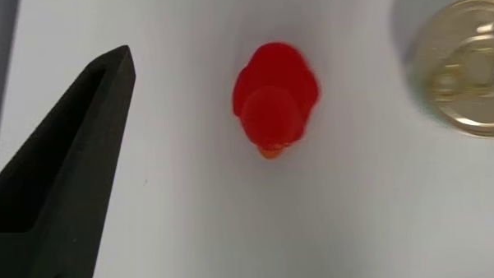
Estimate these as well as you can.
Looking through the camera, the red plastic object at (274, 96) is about 245 millimeters away.
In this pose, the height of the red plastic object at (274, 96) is 37 millimeters.
